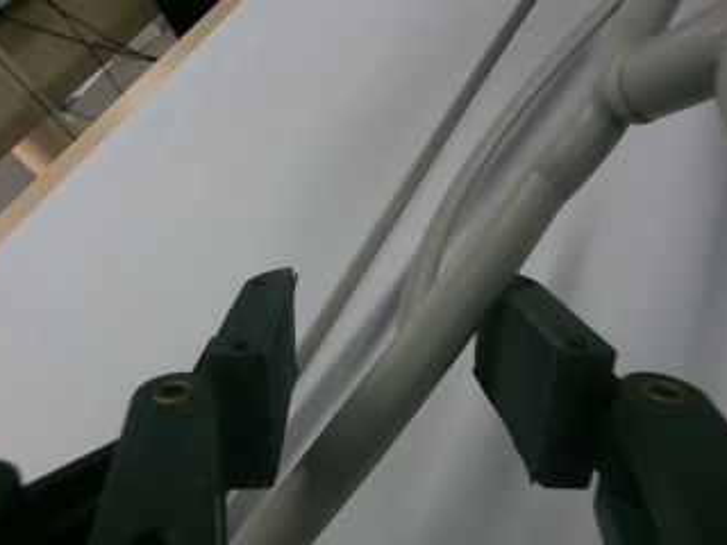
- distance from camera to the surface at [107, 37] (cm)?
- 147.0 centimeters or so.
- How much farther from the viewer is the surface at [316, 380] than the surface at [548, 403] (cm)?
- About 11.0 centimeters.
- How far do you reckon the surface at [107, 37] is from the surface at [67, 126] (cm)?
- I get 29.9 centimeters.
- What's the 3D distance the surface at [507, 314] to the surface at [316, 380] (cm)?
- 11.0 centimeters
